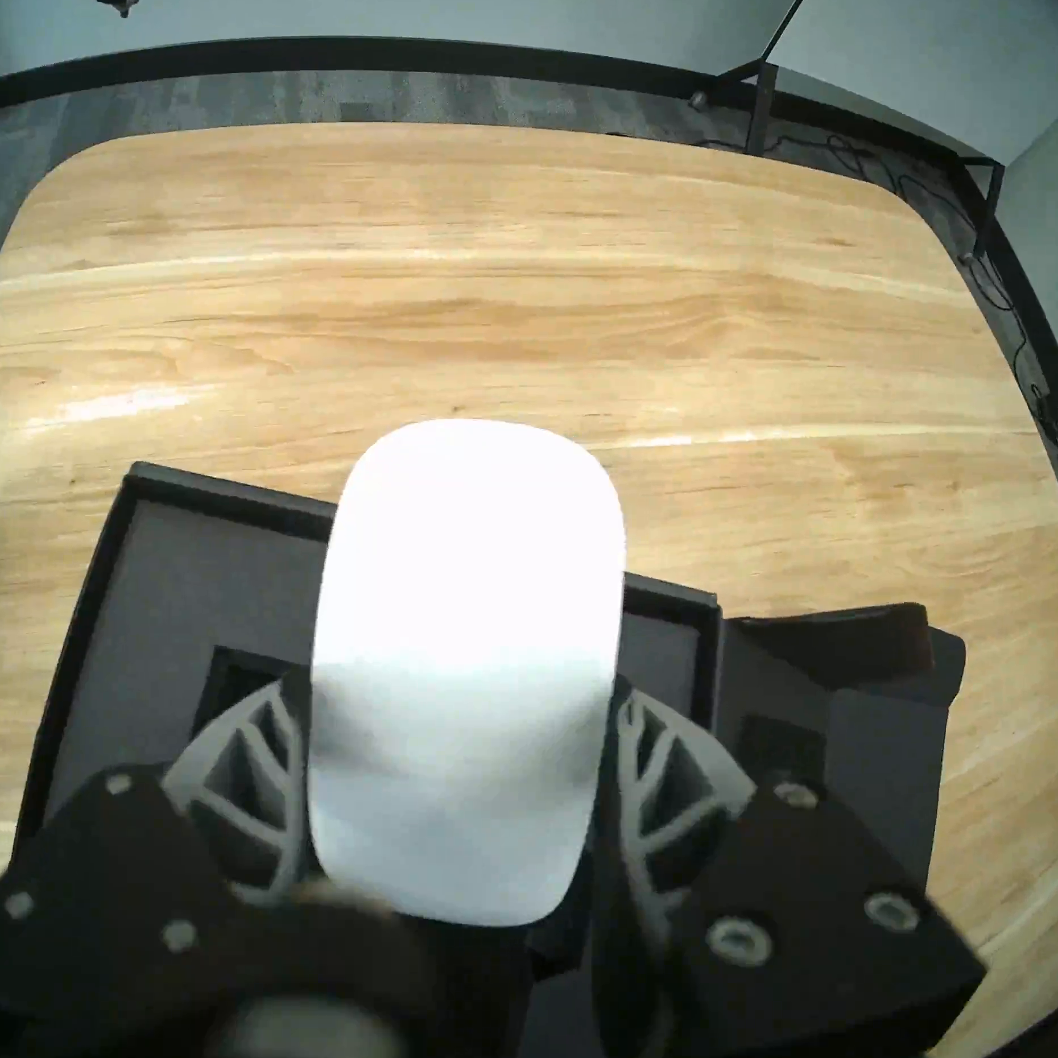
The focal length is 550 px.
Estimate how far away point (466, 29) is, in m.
1.324
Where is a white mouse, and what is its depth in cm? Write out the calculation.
Pixel: (466, 641)
Edges: (313, 650), (611, 689)
Size in pixels = √((611 − 313)² + (689 − 650)²) = 301 px
True size ≈ 5.6 cm
Distance = focal length × true size ÷ size in pixels = 550 × 5.6 ÷ 301 = 10.2 cm
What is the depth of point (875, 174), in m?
1.647
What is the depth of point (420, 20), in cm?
128.9
